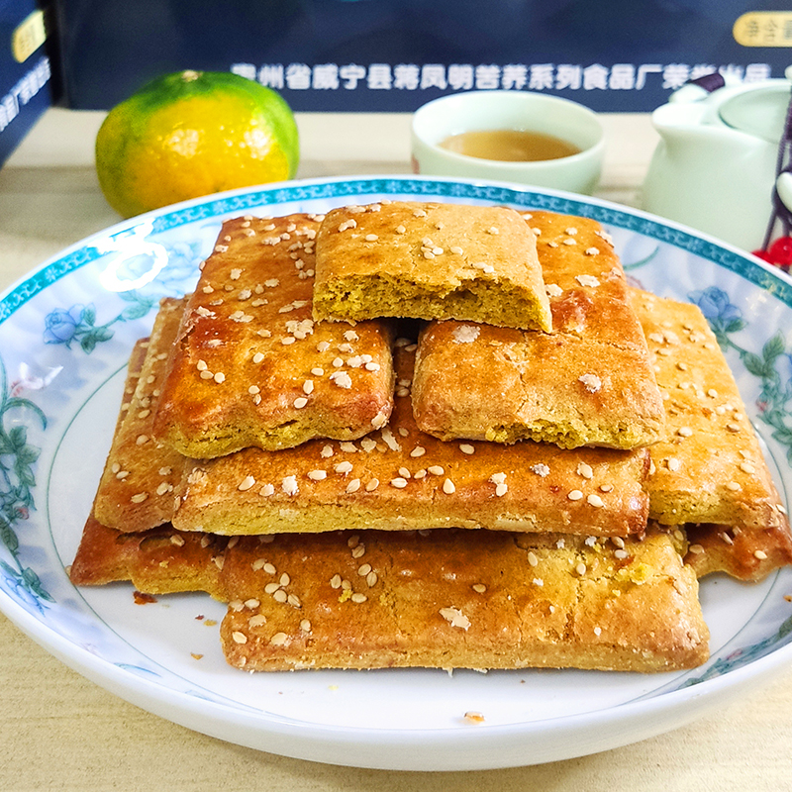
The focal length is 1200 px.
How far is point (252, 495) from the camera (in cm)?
25.0
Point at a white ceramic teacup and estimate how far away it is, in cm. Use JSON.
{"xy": [509, 119], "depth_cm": 43.1}
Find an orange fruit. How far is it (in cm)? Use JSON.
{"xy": [193, 141], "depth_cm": 37.3}
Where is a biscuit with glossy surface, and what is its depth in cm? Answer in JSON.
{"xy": [268, 351], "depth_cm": 26.4}
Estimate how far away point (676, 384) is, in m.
0.29
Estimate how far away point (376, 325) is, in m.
0.27
